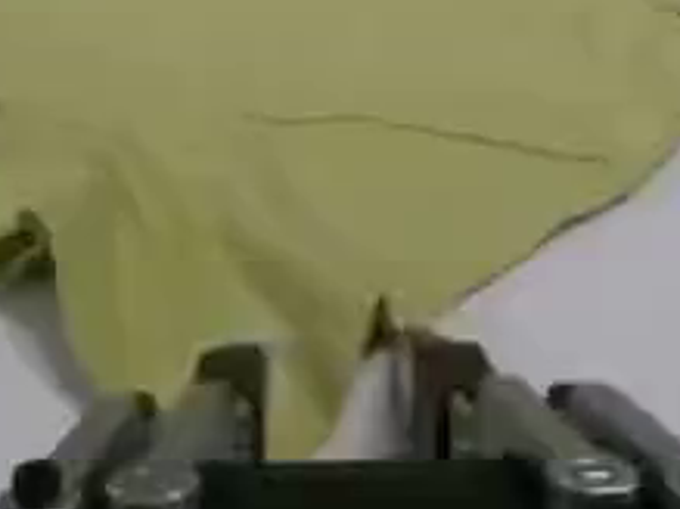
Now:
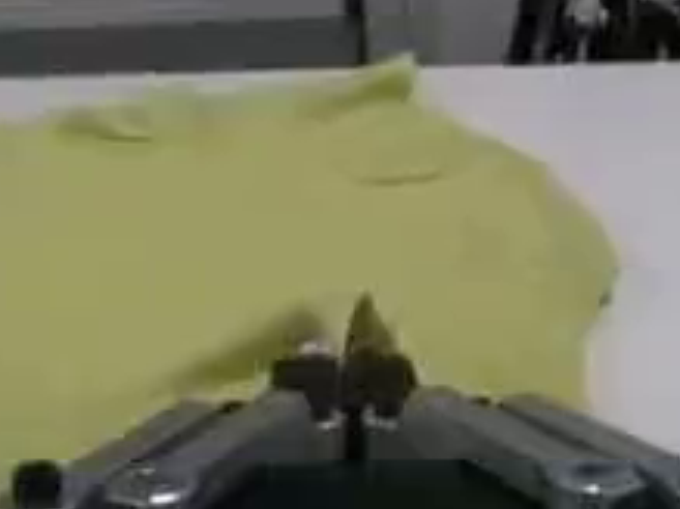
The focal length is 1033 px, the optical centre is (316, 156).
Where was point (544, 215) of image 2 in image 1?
out of view
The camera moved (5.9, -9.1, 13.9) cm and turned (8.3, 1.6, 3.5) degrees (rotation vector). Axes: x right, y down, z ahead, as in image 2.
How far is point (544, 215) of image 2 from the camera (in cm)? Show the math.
Same point in image 1: out of view, so can't triangulate
Depth ≈ 39.2 cm
